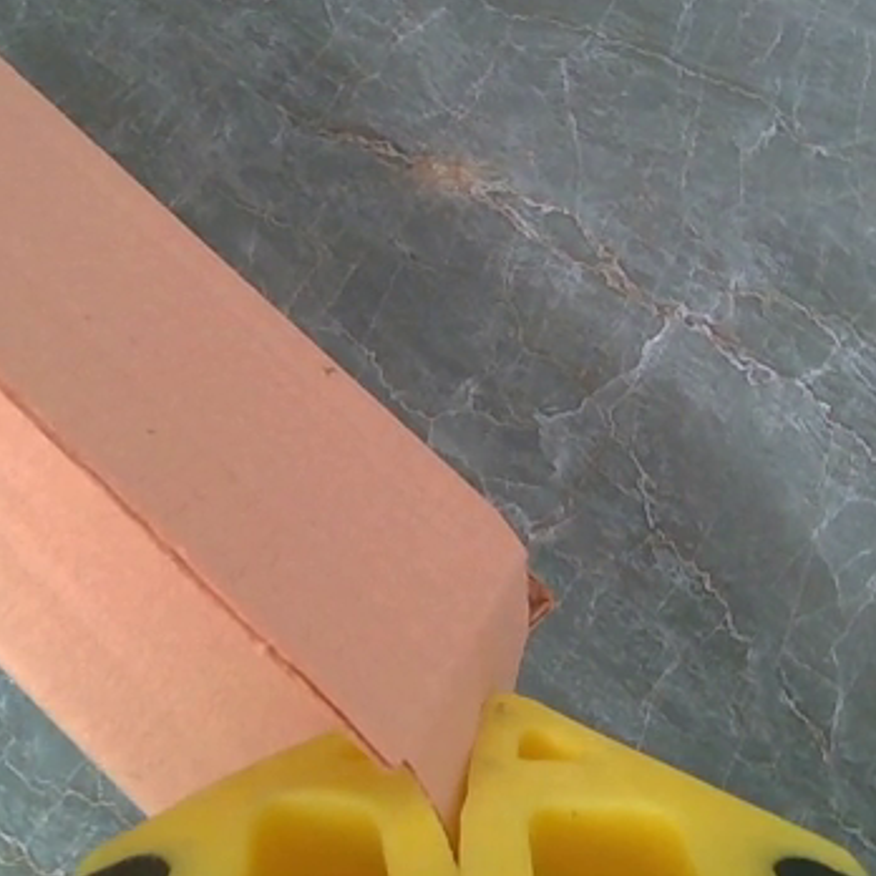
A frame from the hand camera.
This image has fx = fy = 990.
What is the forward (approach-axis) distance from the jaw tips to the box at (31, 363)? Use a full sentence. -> The remaining forward travel before the fingers are even with the box at (31, 363) is 10mm.
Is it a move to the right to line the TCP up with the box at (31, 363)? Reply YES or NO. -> NO
